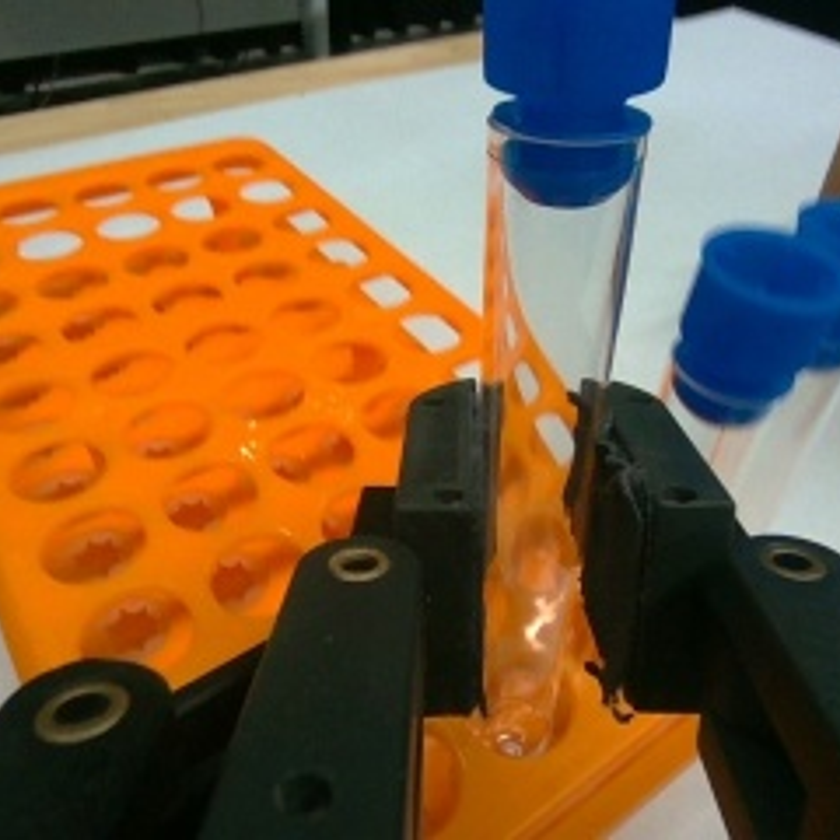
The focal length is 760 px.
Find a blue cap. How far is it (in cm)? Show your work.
Position in the image: (775, 288)
Opposite edges: (691, 297), (810, 357)
Size in the image = √((810 − 691)² + (357 − 297)²) = 133 px
Real size ≈ 1.5 cm
Distance = focal length × real size / size in the image = 760 × 1.5 / 133 = 8.6 cm
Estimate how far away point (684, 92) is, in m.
0.47
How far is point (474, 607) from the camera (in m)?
0.08
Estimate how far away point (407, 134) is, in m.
0.40
